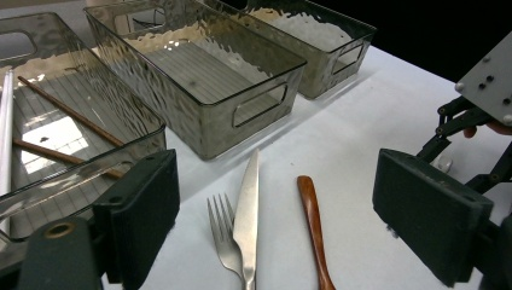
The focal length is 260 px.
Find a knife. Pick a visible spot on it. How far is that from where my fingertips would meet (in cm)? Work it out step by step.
Where the fingertips would meet: at (278, 162), depth ≈ 11.4 cm
Knife: at (245, 218), depth ≈ 22.7 cm
Forward = object depth − fingertip depth = 22.7 − 11.4 = 11.3 cm
Right of the fingertips ≈ -1.8 cm
Down from the fingertips ≈ 5.5 cm
Straight-line distance = √(forward² + right² + down²) = √(11.3² + (-1.8)² + 5.5²) = 12.7 cm
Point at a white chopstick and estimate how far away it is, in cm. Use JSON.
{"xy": [4, 129], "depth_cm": 25.9}
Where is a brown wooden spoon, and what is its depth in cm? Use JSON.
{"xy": [304, 183], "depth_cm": 27.0}
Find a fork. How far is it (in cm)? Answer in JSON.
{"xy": [228, 250], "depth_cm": 21.7}
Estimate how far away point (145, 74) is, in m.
0.288
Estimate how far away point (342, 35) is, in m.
0.458
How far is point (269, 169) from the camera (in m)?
0.287
